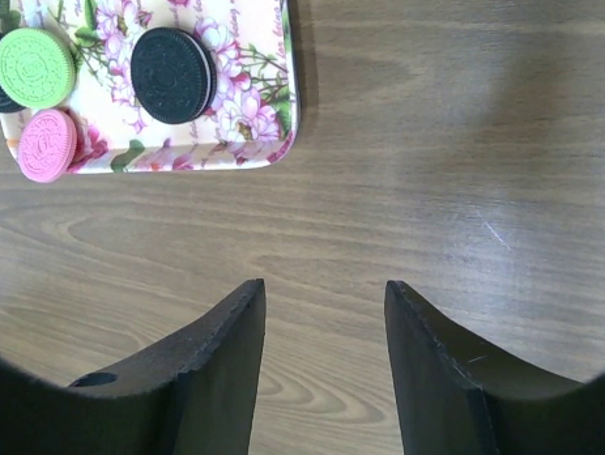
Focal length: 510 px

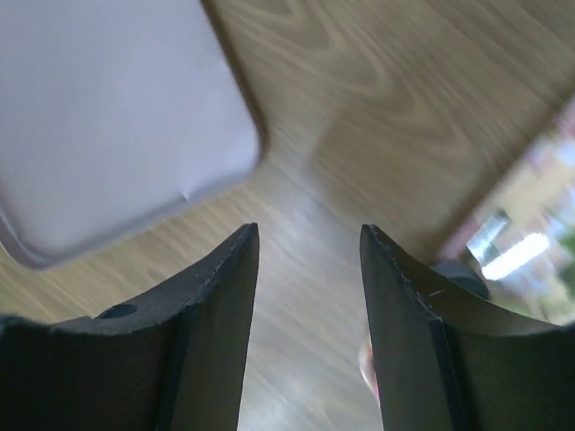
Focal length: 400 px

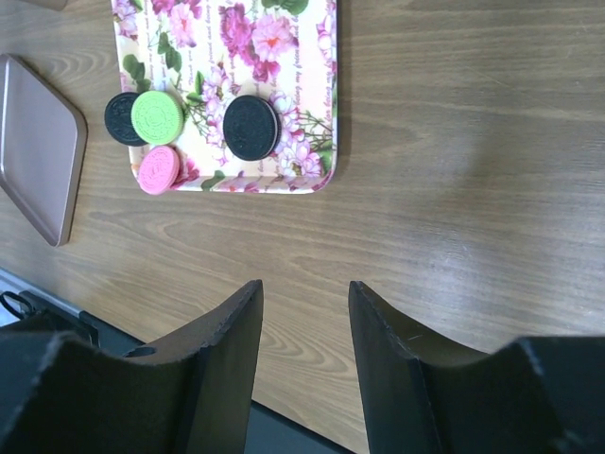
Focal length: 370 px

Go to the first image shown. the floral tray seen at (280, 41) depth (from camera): 9 in
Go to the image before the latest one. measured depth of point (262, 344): 9 in
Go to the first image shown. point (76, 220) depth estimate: 13 in
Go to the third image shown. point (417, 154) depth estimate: 9 in
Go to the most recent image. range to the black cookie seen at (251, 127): 10 in
